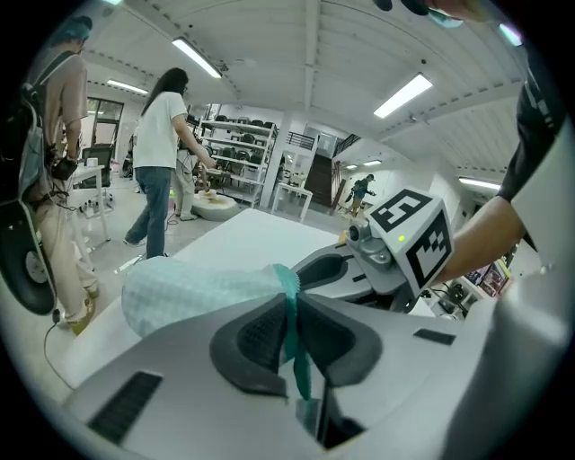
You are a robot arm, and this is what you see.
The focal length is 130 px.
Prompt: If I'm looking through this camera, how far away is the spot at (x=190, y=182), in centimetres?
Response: 154.3 cm.

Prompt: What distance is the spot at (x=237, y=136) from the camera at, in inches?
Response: 111.5 in.

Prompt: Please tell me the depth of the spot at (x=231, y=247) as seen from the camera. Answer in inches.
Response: 12.9 in.

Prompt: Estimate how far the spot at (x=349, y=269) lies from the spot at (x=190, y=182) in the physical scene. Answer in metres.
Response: 2.091 m.

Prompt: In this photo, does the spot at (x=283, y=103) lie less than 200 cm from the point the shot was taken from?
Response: No.

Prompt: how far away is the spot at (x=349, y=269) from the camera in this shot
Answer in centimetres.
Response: 12.9 cm.

